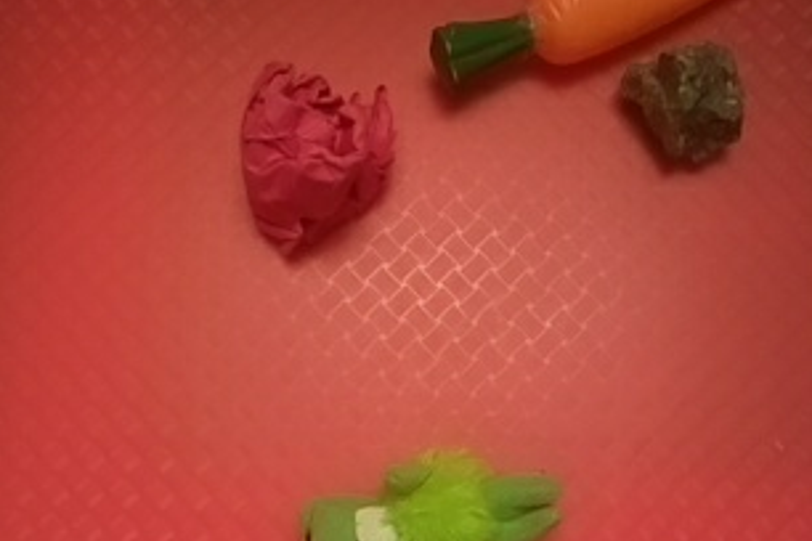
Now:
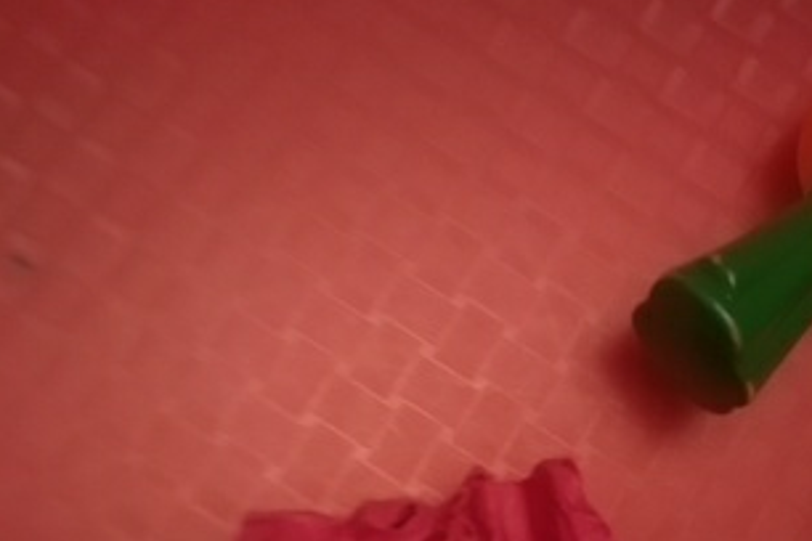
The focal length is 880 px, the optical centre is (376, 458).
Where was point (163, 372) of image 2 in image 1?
[250, 45]
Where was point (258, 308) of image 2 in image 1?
[294, 30]
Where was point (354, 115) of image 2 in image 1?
out of view
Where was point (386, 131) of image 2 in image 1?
out of view
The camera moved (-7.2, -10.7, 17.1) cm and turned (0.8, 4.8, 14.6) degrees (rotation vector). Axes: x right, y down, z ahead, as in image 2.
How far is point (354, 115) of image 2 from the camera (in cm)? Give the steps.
Same point in image 1: out of view, so can't triangulate
Depth ≈ 12.4 cm
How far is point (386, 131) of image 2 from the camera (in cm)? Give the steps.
Same point in image 1: out of view, so can't triangulate
Depth ≈ 12.4 cm
